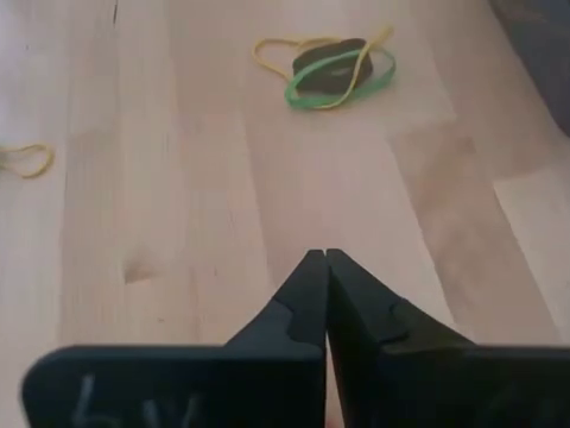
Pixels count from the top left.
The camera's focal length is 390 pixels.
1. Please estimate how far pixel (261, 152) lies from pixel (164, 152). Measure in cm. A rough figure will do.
7 cm
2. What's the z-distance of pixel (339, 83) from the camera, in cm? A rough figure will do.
27 cm
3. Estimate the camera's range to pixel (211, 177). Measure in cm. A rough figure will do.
27 cm
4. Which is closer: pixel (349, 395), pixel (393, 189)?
Pixel (349, 395)
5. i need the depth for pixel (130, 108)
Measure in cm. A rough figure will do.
30 cm
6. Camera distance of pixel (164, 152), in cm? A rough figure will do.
28 cm
